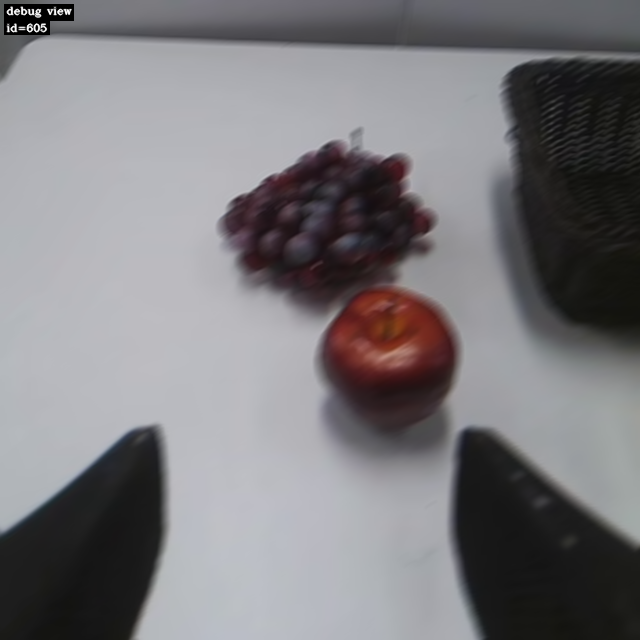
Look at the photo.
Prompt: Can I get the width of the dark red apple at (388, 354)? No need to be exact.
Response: 68 mm

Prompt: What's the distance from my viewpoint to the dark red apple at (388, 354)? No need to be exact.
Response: 315 mm

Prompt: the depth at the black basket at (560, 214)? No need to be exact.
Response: 355 mm

